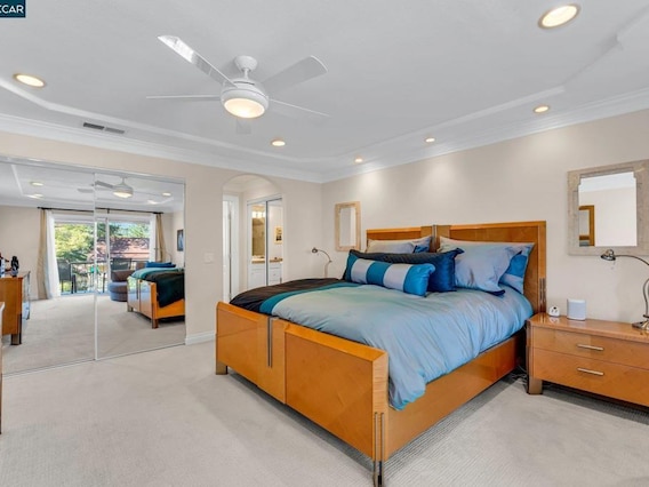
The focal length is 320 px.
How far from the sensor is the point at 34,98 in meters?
2.68

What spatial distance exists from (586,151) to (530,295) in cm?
142

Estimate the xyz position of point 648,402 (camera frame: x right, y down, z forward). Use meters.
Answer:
(2.22, 1.09, 2.26)

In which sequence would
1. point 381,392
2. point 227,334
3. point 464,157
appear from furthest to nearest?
1. point 464,157
2. point 227,334
3. point 381,392

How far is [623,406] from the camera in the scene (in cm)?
257

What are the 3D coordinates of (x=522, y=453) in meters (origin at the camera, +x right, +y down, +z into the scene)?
(1.21, 1.28, 1.99)

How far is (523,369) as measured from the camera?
10.5ft

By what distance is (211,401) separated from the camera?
2.62 meters

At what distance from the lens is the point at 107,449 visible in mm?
1994

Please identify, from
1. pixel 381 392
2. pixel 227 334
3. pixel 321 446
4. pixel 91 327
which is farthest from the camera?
pixel 91 327

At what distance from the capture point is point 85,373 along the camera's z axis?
10.6 feet

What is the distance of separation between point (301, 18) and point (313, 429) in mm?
2575

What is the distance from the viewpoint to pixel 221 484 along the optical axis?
67.7 inches

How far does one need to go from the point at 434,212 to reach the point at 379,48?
2376 millimetres

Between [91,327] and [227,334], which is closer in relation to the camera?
[227,334]

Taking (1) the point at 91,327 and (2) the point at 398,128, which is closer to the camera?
(2) the point at 398,128

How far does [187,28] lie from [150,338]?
3645 millimetres

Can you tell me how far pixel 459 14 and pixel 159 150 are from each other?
347 cm

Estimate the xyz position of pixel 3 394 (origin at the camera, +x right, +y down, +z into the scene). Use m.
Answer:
(-2.75, 1.30, 2.73)

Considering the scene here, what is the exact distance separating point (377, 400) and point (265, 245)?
16.2ft

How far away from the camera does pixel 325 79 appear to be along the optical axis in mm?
2441

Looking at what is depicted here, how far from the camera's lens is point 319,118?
2.49 metres
